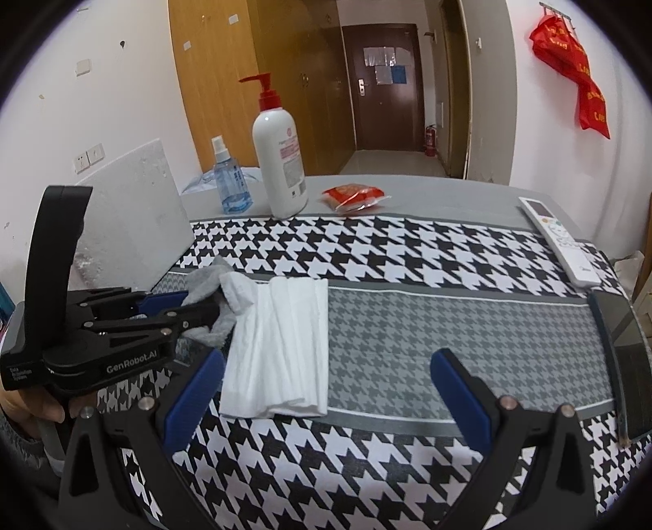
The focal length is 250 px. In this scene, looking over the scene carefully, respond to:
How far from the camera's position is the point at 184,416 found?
6.6cm

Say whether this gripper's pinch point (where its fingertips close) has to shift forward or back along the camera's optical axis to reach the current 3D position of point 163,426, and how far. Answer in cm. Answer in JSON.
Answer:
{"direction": "back", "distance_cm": 7.5}

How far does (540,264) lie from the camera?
0.652ft

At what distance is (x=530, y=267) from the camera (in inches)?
7.79

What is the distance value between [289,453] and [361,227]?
24.0 cm

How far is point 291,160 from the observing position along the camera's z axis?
293 millimetres

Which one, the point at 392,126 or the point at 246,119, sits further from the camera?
the point at 392,126

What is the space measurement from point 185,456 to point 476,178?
6.323 ft

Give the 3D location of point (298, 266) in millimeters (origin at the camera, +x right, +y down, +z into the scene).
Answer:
(-28, -11, 247)

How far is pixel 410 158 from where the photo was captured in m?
2.90

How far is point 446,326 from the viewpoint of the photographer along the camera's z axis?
0.557ft

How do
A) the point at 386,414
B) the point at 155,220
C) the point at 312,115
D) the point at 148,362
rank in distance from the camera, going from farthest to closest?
the point at 312,115 > the point at 155,220 > the point at 386,414 > the point at 148,362

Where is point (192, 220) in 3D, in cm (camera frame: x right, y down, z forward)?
(-24.0, -10.2, 39.4)

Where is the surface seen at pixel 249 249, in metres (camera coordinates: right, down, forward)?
(-0.091, -0.033, 0.285)

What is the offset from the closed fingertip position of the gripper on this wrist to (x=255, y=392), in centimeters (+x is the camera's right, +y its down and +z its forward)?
(-4.5, 3.4, 0.9)

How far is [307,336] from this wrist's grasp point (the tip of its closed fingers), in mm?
39

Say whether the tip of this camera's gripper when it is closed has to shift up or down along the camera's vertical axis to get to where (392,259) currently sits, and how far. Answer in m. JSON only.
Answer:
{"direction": "up", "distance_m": 0.054}

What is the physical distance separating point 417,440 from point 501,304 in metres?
0.13

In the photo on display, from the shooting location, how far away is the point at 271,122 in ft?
0.82

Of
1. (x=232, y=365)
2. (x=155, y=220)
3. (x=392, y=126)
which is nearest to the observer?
(x=232, y=365)

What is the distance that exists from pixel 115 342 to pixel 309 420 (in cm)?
12.3

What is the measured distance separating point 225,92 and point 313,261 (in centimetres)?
144.4

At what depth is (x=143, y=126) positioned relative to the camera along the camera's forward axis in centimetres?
90.8

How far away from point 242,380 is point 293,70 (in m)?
1.91

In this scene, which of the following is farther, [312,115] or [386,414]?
[312,115]

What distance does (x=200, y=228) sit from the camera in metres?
0.36
